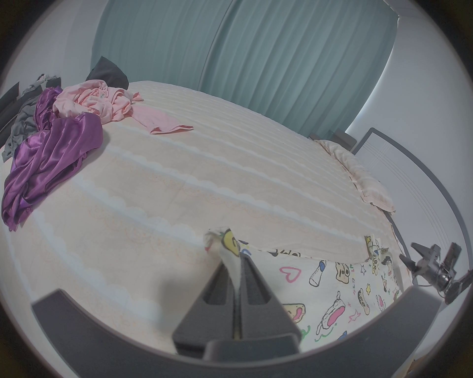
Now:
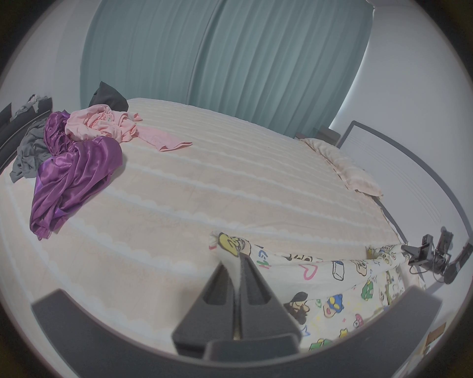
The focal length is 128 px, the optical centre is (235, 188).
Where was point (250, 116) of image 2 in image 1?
[264, 110]
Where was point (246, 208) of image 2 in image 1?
[253, 221]
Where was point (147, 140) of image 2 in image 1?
[140, 120]
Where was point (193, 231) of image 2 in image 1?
[169, 253]
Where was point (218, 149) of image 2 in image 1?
[224, 138]
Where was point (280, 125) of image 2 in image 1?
[295, 123]
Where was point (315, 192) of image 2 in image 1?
[334, 203]
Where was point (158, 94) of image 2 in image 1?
[169, 79]
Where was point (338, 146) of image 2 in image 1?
[354, 152]
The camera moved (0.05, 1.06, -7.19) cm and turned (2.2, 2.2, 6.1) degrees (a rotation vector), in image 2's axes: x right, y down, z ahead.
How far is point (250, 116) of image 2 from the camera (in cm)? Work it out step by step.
Match in image 1: (264, 110)
Lens distortion: too large to triangulate
Depth ≈ 119.8 cm
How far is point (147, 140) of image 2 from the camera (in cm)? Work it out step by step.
Match in image 1: (140, 120)
Lens distortion: too large to triangulate
Depth ≈ 30.1 cm
